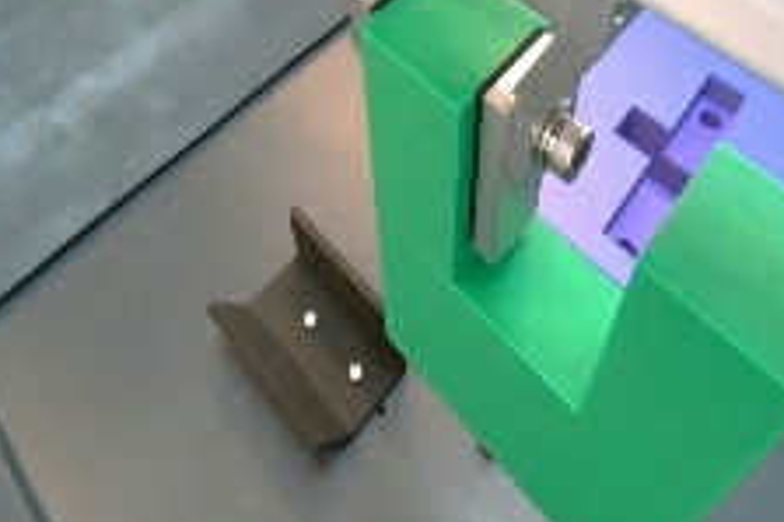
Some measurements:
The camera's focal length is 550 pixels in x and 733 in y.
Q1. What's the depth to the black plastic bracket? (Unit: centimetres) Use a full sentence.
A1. The estimated depth of the black plastic bracket from the camera is 41.8 centimeters.

